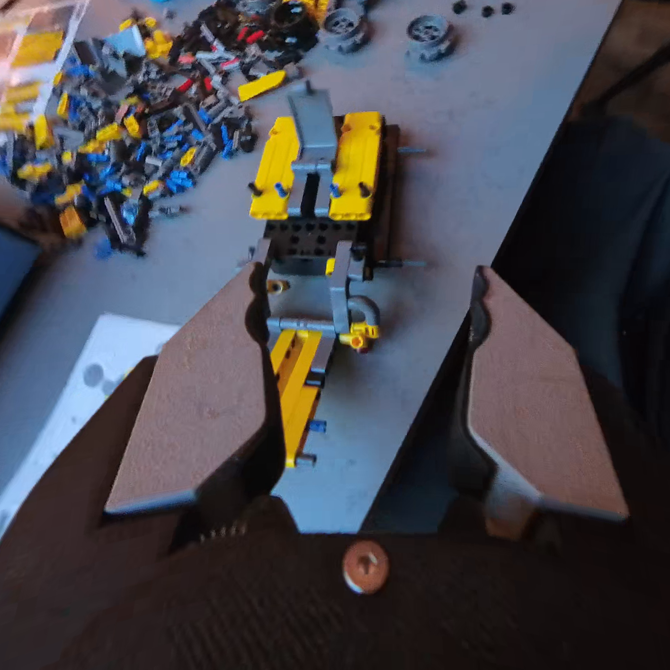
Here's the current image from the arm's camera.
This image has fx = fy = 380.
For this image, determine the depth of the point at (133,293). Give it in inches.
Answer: 10.6 inches
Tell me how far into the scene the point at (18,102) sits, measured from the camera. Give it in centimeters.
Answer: 36.4 centimeters
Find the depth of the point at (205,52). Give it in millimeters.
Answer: 319 millimeters
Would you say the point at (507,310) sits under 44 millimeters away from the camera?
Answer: no
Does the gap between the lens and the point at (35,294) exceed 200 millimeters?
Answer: yes
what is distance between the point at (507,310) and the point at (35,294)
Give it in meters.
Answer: 0.319 meters
